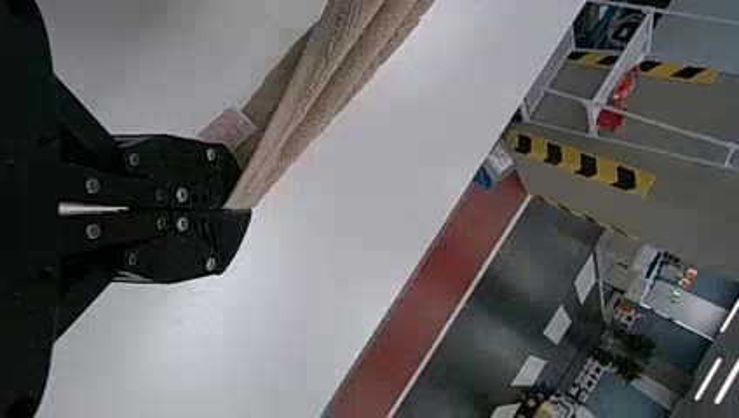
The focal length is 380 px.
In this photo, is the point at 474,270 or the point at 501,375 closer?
the point at 474,270

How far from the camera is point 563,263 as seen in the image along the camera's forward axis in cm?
494.6

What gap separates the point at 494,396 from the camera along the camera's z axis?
5370 mm

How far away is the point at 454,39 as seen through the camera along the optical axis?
0.41 meters

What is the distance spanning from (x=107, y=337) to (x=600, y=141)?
7.321 ft

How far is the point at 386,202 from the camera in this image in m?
0.43

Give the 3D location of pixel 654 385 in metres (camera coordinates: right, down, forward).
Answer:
(8.746, 5.596, 11.745)

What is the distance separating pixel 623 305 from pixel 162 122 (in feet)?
47.83

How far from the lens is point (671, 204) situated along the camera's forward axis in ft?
5.84

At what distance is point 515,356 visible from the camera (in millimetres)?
5260

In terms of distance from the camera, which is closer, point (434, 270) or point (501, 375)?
point (434, 270)

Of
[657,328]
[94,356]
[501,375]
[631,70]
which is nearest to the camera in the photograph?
[94,356]

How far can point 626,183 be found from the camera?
1892mm

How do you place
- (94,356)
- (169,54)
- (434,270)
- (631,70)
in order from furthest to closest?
(434,270)
(631,70)
(94,356)
(169,54)

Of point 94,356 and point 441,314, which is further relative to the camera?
point 441,314

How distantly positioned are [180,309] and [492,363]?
4846 mm

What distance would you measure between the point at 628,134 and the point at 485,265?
1.42 metres

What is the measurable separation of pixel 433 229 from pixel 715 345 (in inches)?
548.70

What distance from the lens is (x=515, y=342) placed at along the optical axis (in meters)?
4.89

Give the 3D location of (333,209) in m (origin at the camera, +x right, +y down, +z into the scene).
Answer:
(-0.042, 0.003, 0.381)

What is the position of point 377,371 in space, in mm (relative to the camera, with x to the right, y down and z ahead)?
(14, 1069, 2451)

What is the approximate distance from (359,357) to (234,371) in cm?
197.9

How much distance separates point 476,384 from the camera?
4.42 meters
